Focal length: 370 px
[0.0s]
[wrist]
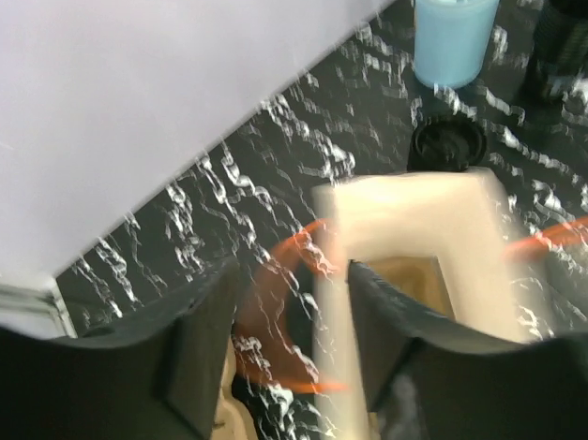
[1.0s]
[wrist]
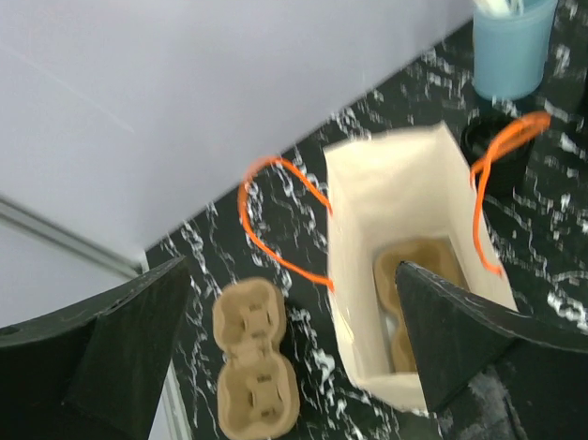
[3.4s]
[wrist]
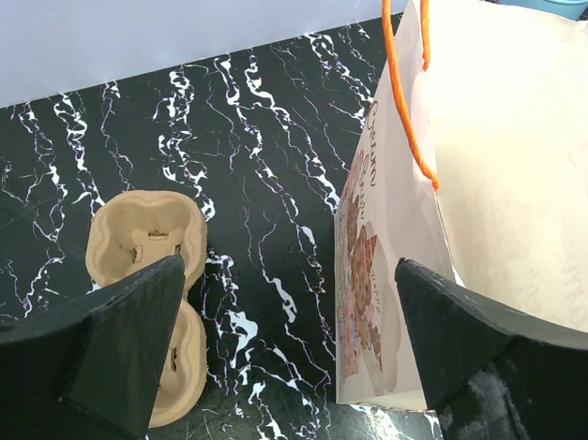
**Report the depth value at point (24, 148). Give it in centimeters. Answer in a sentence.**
Seen from the camera, point (24, 148) lies at a depth of 47.8cm.

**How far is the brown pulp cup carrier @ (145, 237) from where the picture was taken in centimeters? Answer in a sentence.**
From the viewpoint of this photo, the brown pulp cup carrier @ (145, 237) is 39.4cm away.

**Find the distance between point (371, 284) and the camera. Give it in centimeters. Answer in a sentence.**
As far as I can tell, point (371, 284) is 23.6cm from the camera.

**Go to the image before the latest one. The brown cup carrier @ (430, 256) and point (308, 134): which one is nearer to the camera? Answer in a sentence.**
Comparing the brown cup carrier @ (430, 256) and point (308, 134), the smaller distance from the camera belongs to the brown cup carrier @ (430, 256).

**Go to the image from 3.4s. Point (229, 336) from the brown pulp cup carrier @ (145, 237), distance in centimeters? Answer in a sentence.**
The direct distance between point (229, 336) and the brown pulp cup carrier @ (145, 237) works out to 13.9cm.

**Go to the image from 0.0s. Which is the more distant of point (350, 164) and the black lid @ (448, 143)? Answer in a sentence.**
Between point (350, 164) and the black lid @ (448, 143), the object deeper in the scene is point (350, 164).

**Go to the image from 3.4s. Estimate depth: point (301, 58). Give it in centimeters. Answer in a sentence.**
The z-distance from the camera to point (301, 58) is 58.0cm.

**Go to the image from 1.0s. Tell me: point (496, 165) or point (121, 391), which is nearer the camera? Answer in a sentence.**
Checking point (496, 165) against point (121, 391), the one with less depth is point (121, 391).

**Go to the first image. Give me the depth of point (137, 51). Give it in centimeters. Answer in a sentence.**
From the lens, point (137, 51) is about 47.1cm away.

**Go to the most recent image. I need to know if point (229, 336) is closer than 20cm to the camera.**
no

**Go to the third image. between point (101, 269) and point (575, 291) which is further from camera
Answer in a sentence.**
Between point (575, 291) and point (101, 269), the one that lies farther from the camera is point (101, 269).

